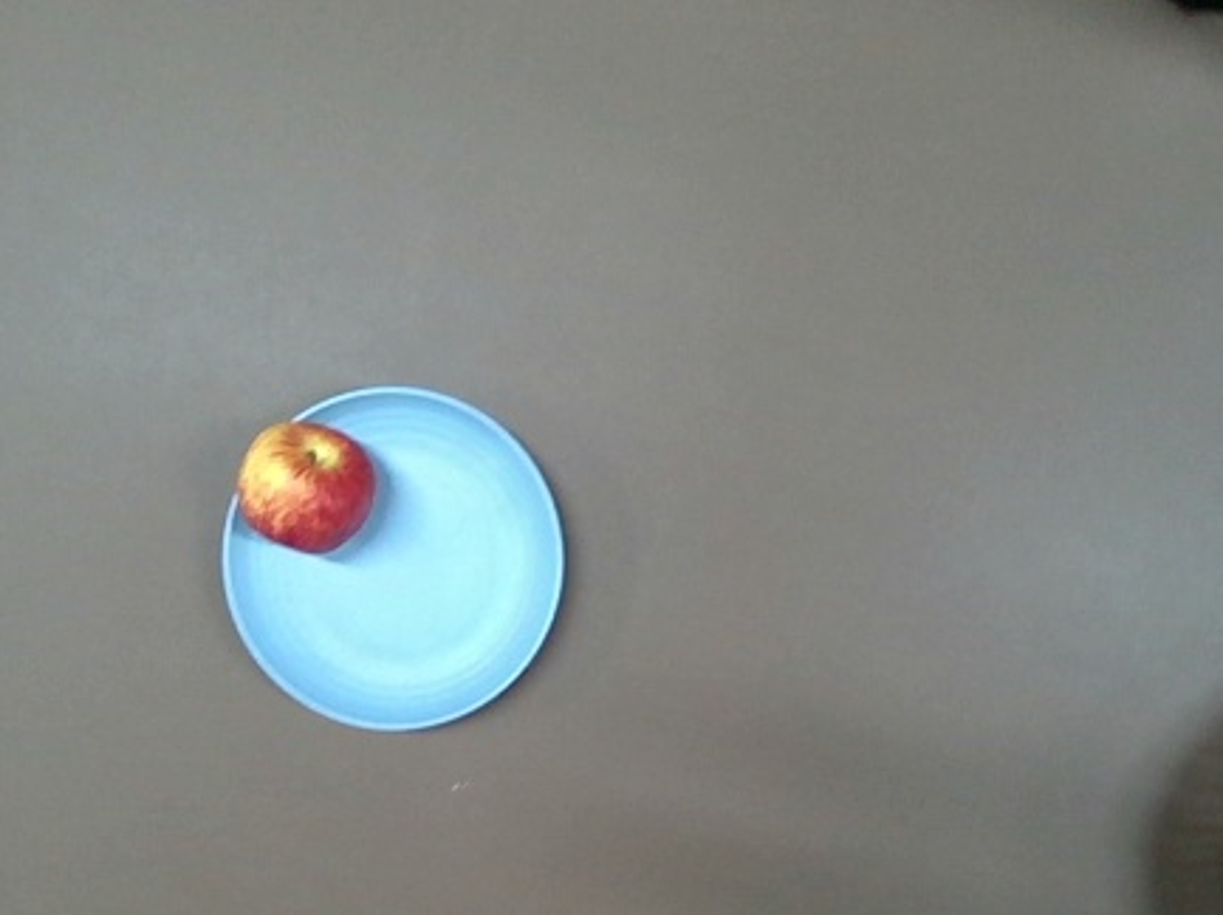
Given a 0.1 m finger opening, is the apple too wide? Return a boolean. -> False
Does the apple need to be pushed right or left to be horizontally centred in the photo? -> Right.
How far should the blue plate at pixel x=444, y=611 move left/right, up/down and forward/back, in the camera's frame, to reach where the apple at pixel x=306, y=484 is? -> 0.067 m left, 0.067 m up, 0.078 m back.
